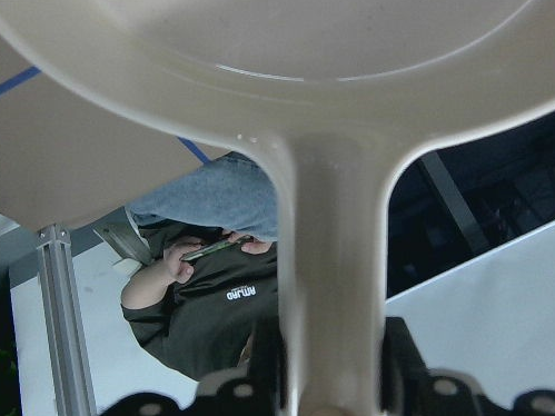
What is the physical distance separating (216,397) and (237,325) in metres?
1.090

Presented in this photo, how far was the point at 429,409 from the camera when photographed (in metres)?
0.099

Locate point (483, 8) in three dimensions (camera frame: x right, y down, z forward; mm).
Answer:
(75, -73, 188)

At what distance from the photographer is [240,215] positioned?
0.826 meters

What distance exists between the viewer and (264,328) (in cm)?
14.2

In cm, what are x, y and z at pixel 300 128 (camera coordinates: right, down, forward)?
(0.6, -2.2, 14.4)

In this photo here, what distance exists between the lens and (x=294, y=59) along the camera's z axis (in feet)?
0.637

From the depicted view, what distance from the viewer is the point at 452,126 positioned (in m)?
0.144

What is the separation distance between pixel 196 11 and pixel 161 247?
102.7 centimetres

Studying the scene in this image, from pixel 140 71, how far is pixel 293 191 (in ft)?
0.225

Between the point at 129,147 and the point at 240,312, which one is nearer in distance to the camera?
the point at 129,147

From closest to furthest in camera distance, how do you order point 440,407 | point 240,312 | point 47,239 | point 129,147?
point 440,407 < point 129,147 < point 47,239 < point 240,312

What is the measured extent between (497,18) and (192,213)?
26.35 inches

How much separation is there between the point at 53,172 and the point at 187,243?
53.6cm

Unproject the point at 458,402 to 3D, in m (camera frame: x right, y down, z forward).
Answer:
(0.036, 0.038, 0.101)

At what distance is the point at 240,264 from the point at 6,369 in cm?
140.5

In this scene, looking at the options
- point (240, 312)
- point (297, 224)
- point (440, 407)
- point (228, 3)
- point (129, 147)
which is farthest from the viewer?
point (240, 312)

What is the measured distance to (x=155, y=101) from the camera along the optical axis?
5.99 inches

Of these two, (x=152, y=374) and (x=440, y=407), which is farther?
(x=152, y=374)

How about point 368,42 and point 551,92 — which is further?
point 368,42

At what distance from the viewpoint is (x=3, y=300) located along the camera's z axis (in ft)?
7.273

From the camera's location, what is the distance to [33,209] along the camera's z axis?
636 mm

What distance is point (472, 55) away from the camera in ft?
0.616
